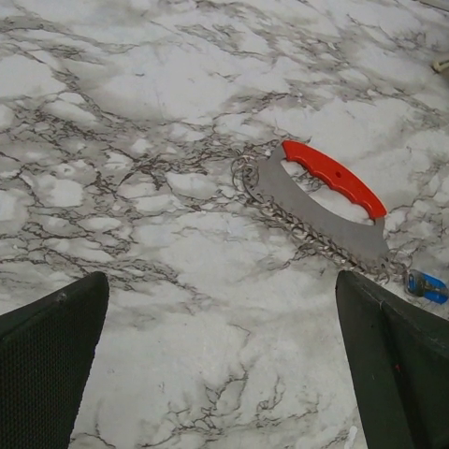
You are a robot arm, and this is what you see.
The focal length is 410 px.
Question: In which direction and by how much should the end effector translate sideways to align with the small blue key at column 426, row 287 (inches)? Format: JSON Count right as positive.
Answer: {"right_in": 6.8}

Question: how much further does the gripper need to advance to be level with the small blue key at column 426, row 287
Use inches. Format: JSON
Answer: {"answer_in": 4.2}

